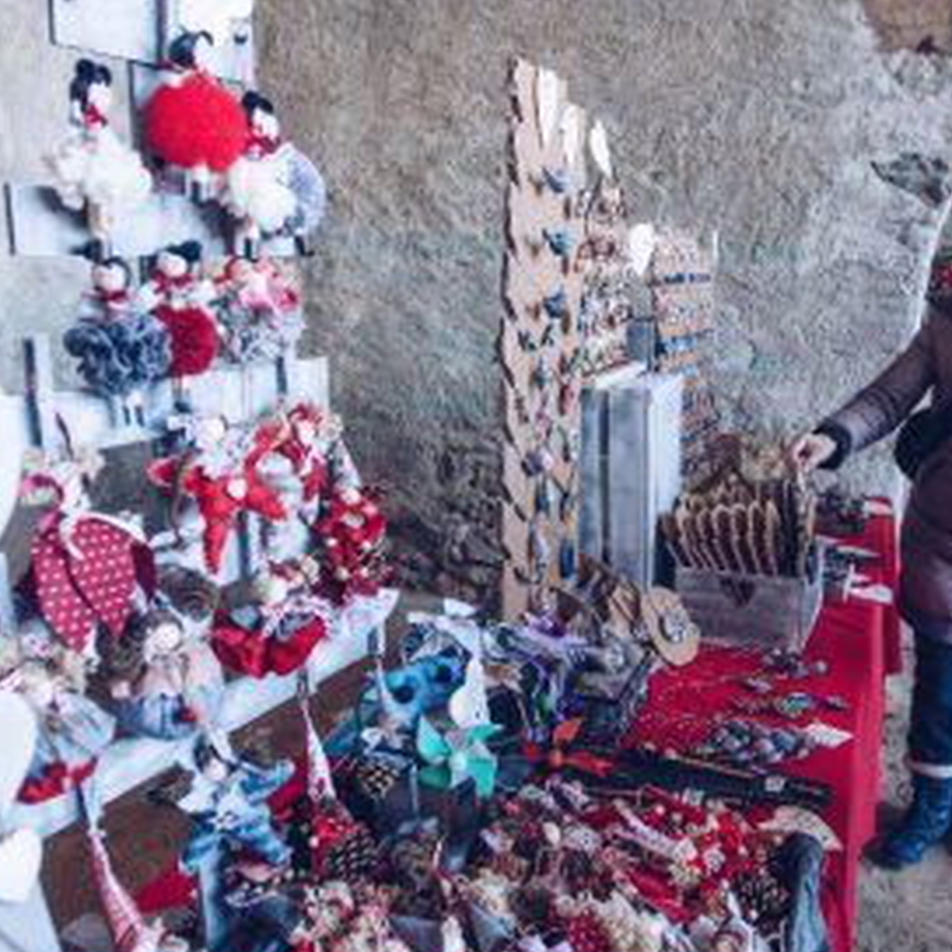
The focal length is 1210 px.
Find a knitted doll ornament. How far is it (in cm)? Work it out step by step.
Position in the image: (96, 155)
Opposite edges: (85, 61), (106, 236)
Apparent span = √((106 − 85)² + (236 − 61)²) = 176 px
Real span ≈ 19.1 cm
Distance = focal length × real span / apparent span = 1210 × 19.1 / 176 = 131.3 cm
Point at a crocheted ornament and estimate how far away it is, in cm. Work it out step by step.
Position in the image: (194, 117)
Opposite edges: (173, 43), (215, 173)
Apparent span = √((215 − 173)² + (173 − 43)²) = 137 px
Real span ≈ 15.9 cm
Distance = focal length × real span / apparent span = 1210 × 15.9 / 137 = 140.4 cm
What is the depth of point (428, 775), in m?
1.628
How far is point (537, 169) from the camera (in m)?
2.032
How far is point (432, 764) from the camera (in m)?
1.640
